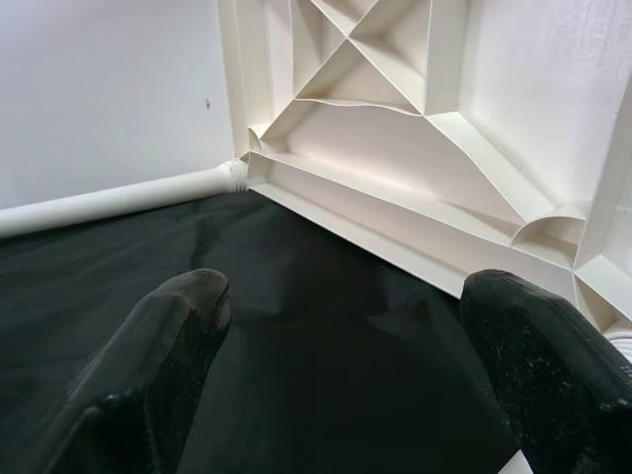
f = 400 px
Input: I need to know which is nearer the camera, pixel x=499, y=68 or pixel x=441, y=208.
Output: Pixel x=499, y=68.
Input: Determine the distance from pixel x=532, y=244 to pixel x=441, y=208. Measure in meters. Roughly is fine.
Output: 0.08 m.
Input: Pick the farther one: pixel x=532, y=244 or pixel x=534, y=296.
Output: Pixel x=532, y=244.
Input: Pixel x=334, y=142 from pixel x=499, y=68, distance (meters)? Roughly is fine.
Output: 0.19 m.
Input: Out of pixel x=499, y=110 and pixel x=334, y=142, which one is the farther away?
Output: Pixel x=334, y=142.
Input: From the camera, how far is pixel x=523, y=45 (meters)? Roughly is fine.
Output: 0.24 m.
